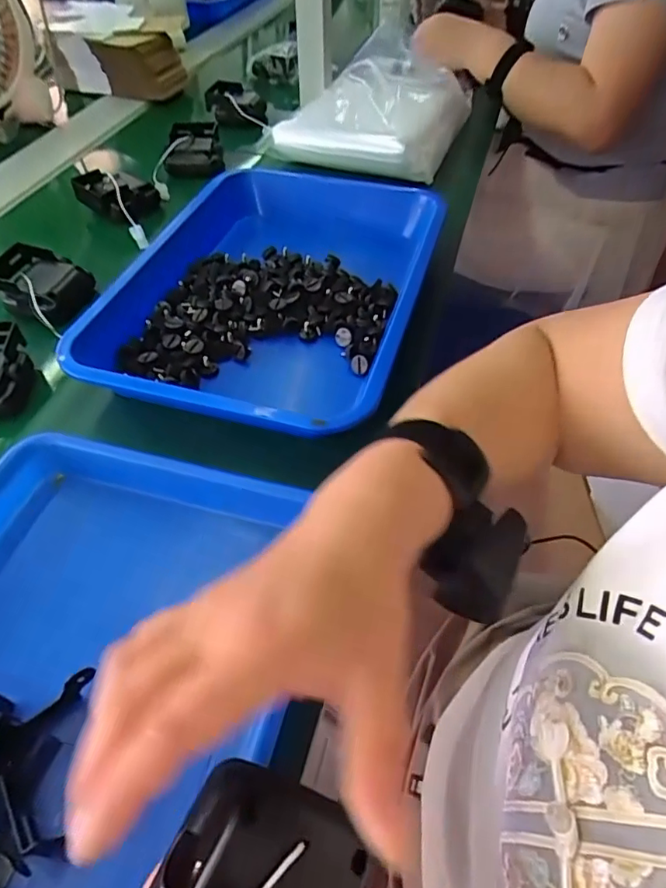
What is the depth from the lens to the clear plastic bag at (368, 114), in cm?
77.4
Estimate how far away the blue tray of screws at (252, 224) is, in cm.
54.3
